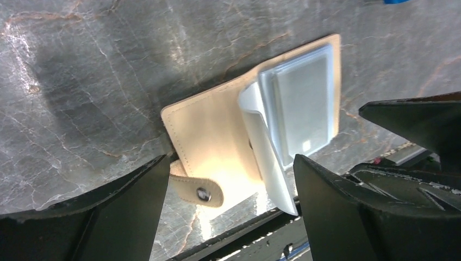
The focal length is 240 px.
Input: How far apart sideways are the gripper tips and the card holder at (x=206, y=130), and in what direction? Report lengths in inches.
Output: Left by 0.7 inches.
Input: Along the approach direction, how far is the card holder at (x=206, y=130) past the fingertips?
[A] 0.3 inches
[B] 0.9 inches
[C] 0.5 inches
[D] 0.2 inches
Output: [B] 0.9 inches
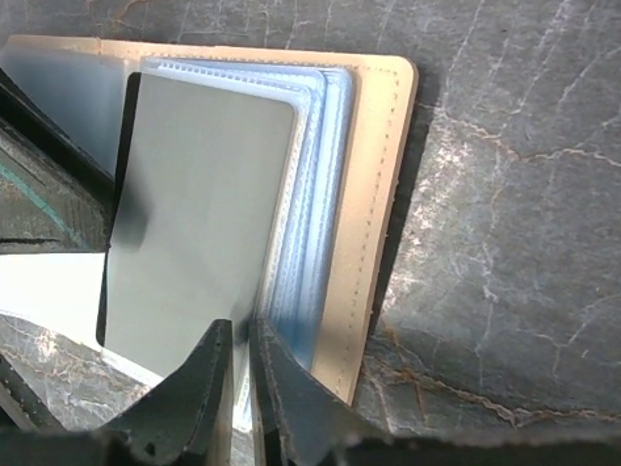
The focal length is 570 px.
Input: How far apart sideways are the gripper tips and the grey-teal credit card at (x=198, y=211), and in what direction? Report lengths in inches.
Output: Left by 0.5 inches.
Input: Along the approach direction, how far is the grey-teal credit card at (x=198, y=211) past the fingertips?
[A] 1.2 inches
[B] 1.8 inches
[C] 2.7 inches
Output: [A] 1.2 inches
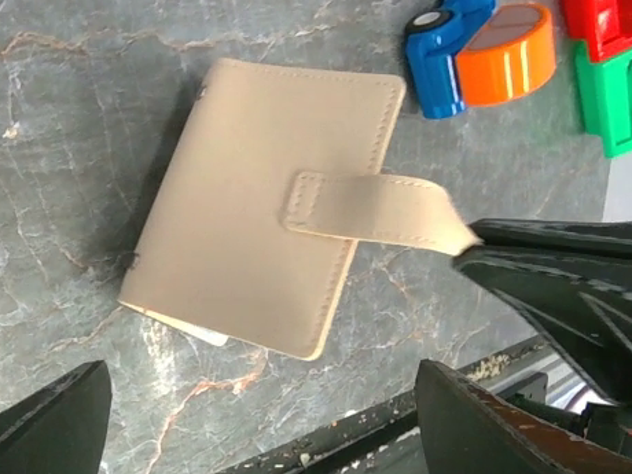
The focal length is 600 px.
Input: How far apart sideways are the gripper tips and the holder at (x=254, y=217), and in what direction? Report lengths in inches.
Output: Left by 0.1 inches.
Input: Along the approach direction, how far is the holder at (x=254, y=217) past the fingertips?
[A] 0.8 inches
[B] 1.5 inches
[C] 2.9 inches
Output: [C] 2.9 inches
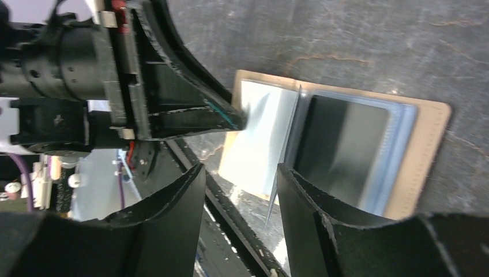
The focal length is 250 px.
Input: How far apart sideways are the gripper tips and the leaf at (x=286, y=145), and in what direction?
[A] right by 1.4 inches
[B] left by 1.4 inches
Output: [A] right by 1.4 inches
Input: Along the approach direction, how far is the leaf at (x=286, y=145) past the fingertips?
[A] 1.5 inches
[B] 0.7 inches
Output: [A] 1.5 inches
